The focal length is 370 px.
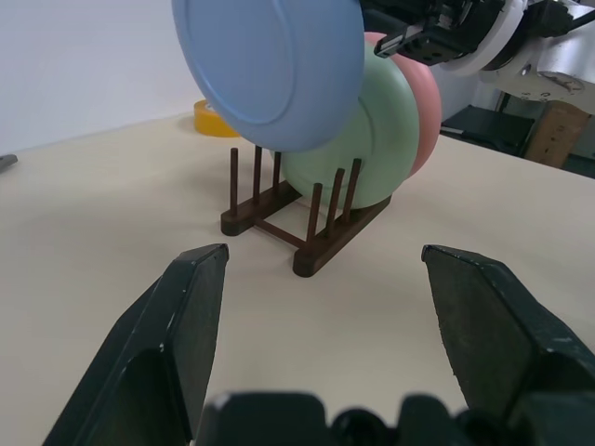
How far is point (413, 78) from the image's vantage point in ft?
1.161

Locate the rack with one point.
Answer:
(297, 228)

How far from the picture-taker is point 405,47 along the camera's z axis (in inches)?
8.88

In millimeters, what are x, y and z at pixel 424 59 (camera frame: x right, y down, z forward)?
(83, -108, 233)

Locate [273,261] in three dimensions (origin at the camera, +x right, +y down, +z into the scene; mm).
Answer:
(-21, 33, 350)

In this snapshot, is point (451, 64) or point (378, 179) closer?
point (451, 64)

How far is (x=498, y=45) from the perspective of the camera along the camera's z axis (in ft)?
0.686

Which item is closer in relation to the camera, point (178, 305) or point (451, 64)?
point (178, 305)

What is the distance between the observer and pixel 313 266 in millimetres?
330

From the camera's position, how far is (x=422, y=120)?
362mm

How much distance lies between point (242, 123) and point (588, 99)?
24.4 centimetres

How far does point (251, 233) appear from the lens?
1.262 ft

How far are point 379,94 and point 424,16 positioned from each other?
0.110 m

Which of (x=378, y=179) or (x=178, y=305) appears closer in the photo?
(x=178, y=305)

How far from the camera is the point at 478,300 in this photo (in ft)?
0.247

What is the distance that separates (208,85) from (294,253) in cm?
17.1

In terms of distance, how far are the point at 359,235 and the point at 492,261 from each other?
32.7 cm

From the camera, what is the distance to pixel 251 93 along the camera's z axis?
26.9cm
